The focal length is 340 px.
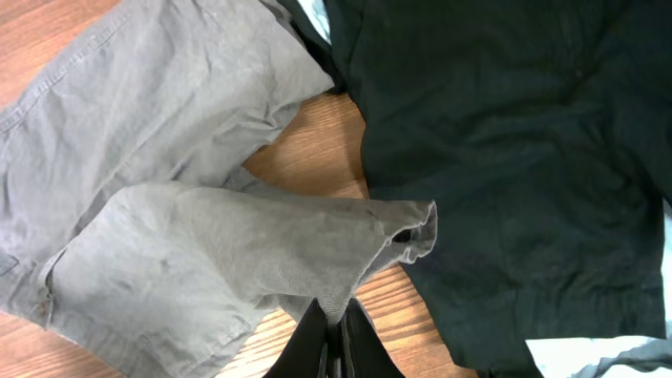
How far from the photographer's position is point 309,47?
387 millimetres

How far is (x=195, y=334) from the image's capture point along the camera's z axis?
376mm

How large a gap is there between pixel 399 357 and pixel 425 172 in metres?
0.211

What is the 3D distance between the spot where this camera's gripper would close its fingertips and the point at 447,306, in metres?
0.298

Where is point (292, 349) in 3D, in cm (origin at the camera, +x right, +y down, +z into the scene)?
(-0.7, 3.0, 6.3)

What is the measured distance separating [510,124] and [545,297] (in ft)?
0.621

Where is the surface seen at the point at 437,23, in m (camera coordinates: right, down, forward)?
(0.113, -0.178, 0.367)

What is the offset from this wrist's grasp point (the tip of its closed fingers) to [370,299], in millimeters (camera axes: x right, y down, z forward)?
(43, 93, 294)

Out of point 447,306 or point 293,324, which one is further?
point 293,324

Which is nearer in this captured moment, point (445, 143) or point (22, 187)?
point (445, 143)

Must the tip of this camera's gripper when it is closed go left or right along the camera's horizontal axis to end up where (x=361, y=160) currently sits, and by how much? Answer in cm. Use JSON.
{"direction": "right", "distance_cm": 3.2}

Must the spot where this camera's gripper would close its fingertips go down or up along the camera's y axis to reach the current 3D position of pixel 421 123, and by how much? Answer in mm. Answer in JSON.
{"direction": "up", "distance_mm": 104}

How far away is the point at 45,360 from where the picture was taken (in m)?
0.415

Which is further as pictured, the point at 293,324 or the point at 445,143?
the point at 293,324

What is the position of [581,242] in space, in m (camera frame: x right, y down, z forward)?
(0.264, 0.058, 0.358)

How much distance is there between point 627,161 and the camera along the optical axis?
13.90 inches

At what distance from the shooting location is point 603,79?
0.355 meters

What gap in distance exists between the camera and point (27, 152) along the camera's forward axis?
1.311ft

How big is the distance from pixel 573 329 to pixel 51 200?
0.608 metres

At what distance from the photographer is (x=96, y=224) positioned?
37.2 cm

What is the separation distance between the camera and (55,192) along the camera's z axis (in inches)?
15.69

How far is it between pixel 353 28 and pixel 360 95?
7.4 centimetres

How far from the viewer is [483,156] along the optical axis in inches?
14.27

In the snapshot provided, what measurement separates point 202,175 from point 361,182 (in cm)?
17.9

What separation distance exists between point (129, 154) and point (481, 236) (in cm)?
40.1
